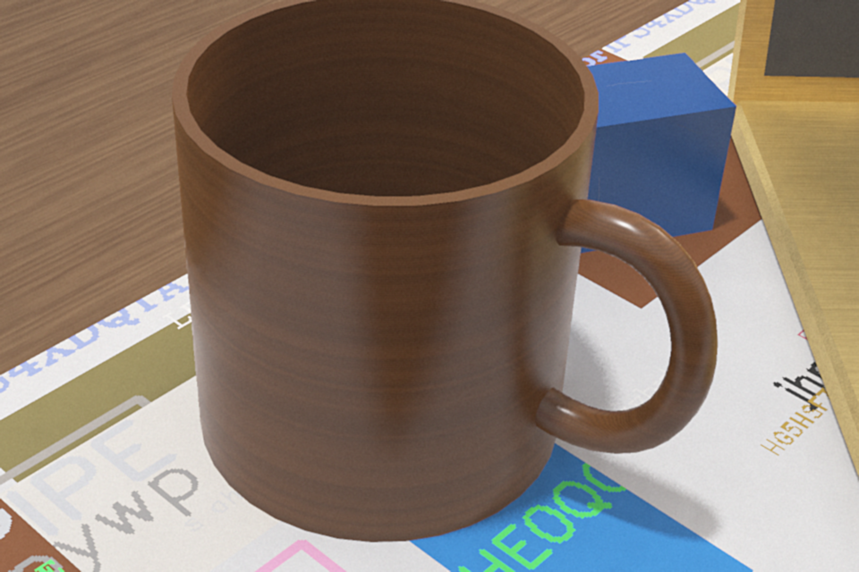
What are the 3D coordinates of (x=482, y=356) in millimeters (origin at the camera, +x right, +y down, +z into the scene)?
(11, 15, 295)

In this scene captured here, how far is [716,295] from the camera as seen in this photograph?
0.400 meters

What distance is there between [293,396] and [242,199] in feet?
0.157

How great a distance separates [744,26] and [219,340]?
22.7 centimetres

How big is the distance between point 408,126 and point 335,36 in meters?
0.031

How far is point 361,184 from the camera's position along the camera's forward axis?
36.7 cm

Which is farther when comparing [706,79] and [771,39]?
[771,39]

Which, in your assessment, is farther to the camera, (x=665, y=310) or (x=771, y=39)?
(x=771, y=39)

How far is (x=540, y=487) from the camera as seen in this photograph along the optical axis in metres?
0.338

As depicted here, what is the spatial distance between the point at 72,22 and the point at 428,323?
1949 millimetres

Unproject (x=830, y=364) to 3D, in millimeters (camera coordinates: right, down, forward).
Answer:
(104, 20, 364)

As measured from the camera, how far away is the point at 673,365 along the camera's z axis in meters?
0.295

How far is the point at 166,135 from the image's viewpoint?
1876 mm

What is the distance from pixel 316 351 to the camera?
0.951 ft

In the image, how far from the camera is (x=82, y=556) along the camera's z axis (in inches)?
12.46

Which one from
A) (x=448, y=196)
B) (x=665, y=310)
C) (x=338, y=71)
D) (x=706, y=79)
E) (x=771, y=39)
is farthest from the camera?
(x=771, y=39)

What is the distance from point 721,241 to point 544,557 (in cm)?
13.9

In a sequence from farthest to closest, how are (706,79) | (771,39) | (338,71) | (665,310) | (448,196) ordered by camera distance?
(771,39)
(706,79)
(338,71)
(665,310)
(448,196)

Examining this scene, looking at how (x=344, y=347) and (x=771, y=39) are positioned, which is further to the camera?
(x=771, y=39)

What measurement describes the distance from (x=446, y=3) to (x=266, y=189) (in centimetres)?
8.7

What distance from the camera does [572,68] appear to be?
0.311 metres

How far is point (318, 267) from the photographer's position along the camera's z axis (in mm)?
276

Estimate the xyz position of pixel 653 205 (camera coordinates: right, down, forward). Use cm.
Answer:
(6.6, -2.4, 41.2)
